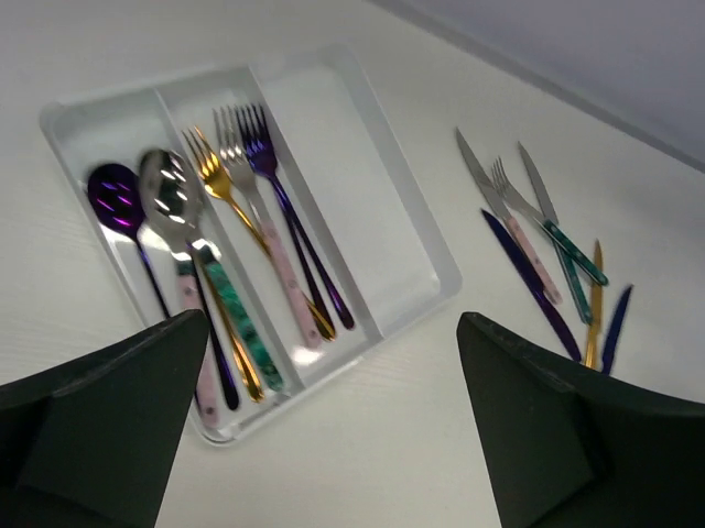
[request] How far forward of the tool tip is the purple utensil at (111, 189), along the tool axis? (Unit: mm) Number only.
[reply] 159
[request] How far is the white tray at (350, 186) in front of your fingers, counting only the gripper's forward direction? (Unit: mm) Number only.
[reply] 244
[request] What direction, left or right, puts the gripper in line with the purple utensil at (111, 189)?
[reply] left
